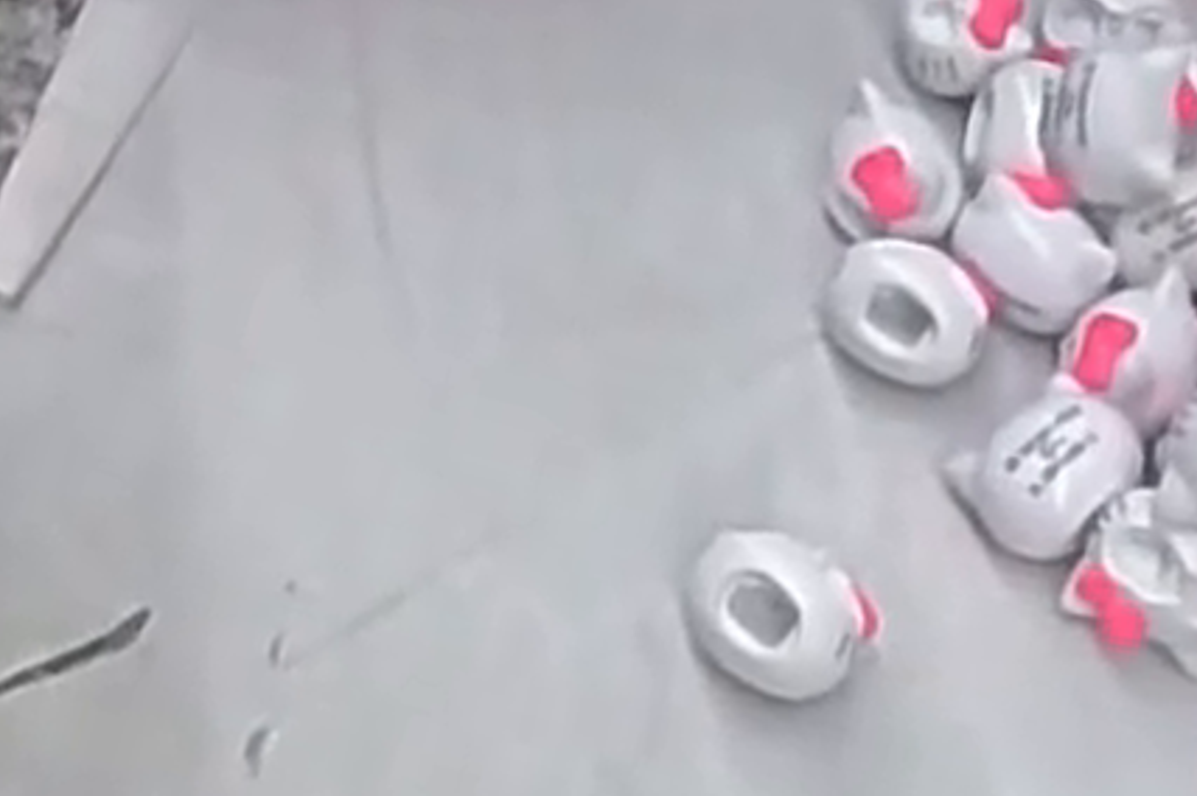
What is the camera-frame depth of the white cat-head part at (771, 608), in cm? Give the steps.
Edge pixels: (685, 618), (880, 619)
Actual size across the line of sight ≈ 2.8 cm
Apparent size = √((880 − 685)² + (619 − 618)²) = 195 px
Focal length ≈ 2220 px
Distance from the camera = focal length × actual size / apparent size = 2220 × 2.8 / 195 = 31.9 cm
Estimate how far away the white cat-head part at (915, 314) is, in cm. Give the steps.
Edge pixels: (820, 311), (990, 311)
Actual size across the line of sight ≈ 2.7 cm
Apparent size = 990 − 820 = 170 px
Distance from the camera = focal length × actual size / apparent size = 2220 × 2.7 / 170 = 35.3 cm
